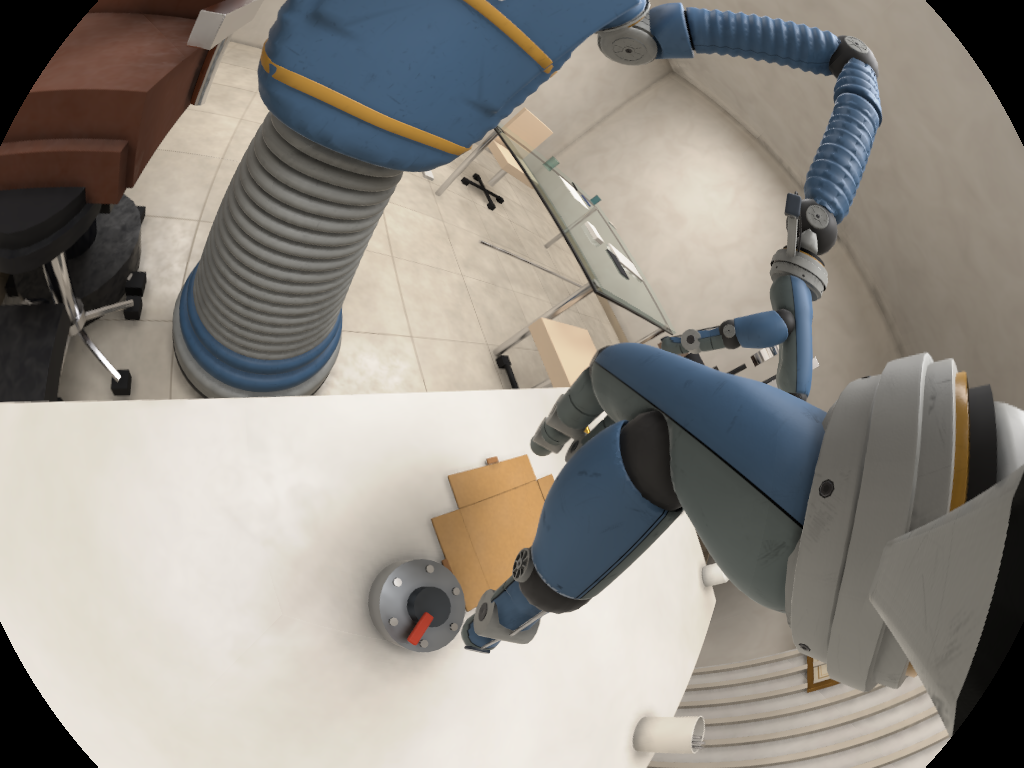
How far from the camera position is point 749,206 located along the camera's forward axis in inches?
105.69

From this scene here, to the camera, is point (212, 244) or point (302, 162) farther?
point (212, 244)

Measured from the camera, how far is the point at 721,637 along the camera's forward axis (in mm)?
1574

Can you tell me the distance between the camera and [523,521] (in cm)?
41.9

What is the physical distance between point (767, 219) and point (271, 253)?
159.64 inches

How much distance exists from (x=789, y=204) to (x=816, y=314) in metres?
3.45

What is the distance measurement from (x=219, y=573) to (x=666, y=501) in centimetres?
29.9

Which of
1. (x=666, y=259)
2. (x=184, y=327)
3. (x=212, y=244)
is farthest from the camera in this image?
(x=666, y=259)

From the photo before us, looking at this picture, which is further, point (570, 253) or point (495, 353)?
point (570, 253)

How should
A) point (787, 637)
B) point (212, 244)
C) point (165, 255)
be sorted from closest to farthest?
point (212, 244), point (165, 255), point (787, 637)

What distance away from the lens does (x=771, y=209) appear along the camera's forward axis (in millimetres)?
2528

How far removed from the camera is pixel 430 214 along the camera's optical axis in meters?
2.06

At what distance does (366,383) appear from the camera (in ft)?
3.94

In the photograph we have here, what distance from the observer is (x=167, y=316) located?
67.7cm

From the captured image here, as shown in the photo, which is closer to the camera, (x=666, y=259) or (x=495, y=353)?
(x=495, y=353)

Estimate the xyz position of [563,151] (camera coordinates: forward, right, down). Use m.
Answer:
(4.129, 0.752, -3.396)

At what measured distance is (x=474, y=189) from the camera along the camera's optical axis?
9.210 feet

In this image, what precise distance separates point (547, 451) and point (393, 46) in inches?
21.33

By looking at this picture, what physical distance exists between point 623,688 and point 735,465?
0.59 meters

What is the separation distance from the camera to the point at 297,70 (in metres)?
0.25

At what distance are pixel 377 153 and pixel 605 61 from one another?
14.879 feet

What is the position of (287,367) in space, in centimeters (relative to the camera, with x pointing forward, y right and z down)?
(75.5, -58.7, -4.3)

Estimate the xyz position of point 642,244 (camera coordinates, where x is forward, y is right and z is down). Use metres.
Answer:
(3.531, 1.518, -1.622)
